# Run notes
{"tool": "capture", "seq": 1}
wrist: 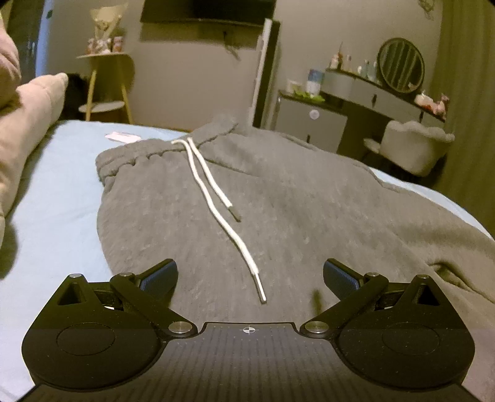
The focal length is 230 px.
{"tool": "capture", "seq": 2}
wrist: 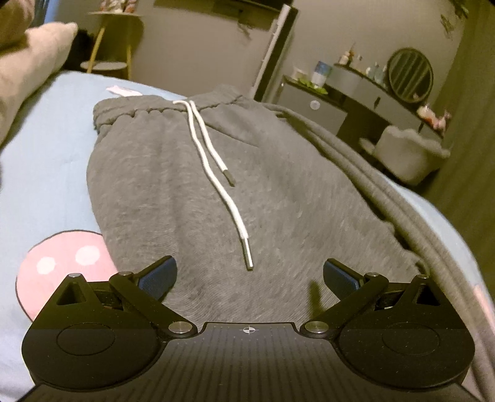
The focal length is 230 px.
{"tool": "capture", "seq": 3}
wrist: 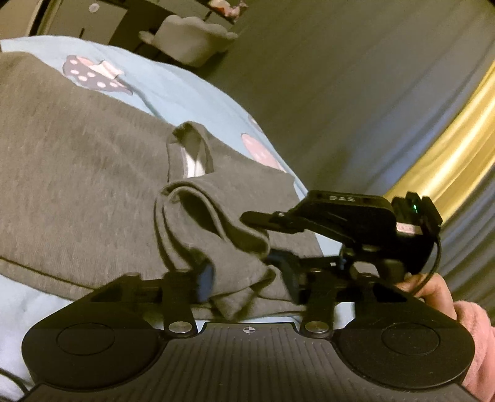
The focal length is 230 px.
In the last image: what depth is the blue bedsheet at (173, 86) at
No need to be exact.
Approx. 44 cm
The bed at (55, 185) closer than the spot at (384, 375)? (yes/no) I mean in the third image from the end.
No
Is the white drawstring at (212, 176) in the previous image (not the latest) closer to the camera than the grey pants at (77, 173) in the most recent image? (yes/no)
No
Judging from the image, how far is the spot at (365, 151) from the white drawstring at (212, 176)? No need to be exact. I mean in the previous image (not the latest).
Approx. 133 cm
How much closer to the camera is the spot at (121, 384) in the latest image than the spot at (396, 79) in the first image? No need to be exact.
125 cm
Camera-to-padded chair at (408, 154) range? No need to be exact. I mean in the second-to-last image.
Approx. 106 cm
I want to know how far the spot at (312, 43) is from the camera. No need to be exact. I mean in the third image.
Approx. 106 cm
